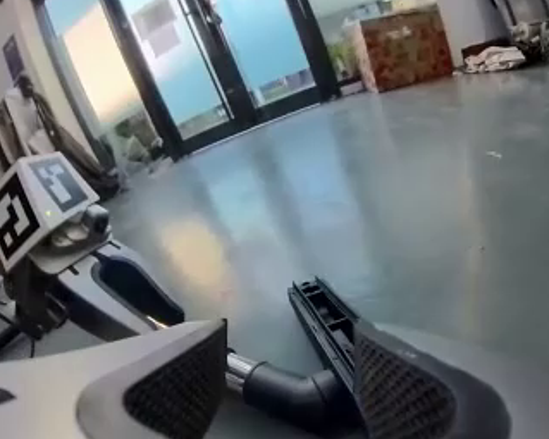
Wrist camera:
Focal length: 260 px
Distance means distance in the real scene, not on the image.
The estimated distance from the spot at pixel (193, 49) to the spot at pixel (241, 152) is 1.37m.
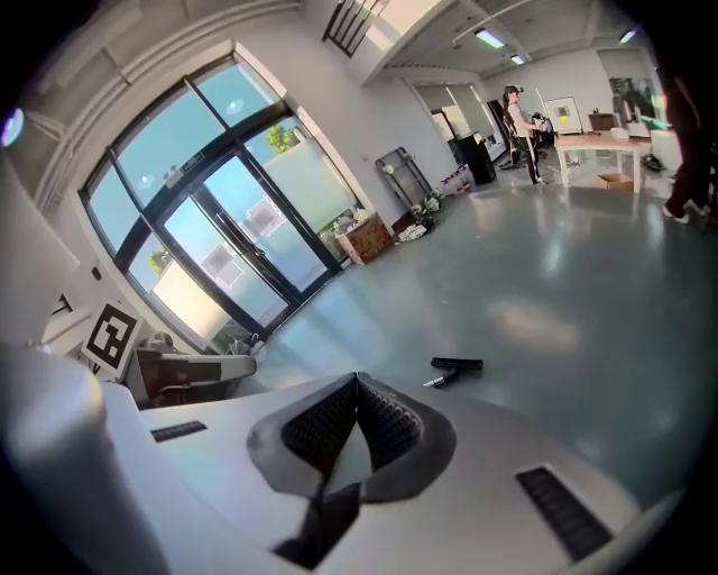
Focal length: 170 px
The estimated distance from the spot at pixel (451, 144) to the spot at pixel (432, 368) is 4.41m.
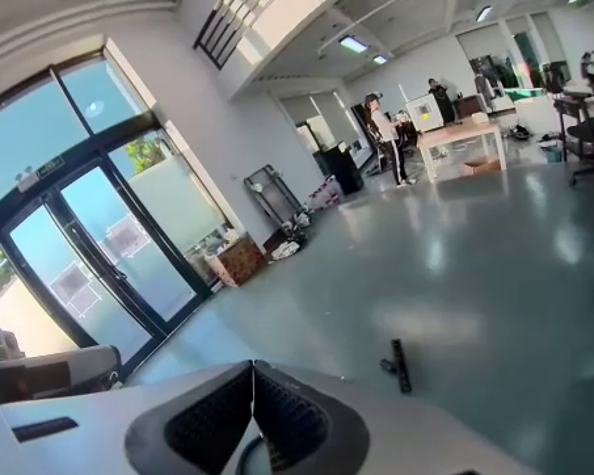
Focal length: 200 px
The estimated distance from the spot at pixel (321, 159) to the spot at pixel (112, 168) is 4.06m.
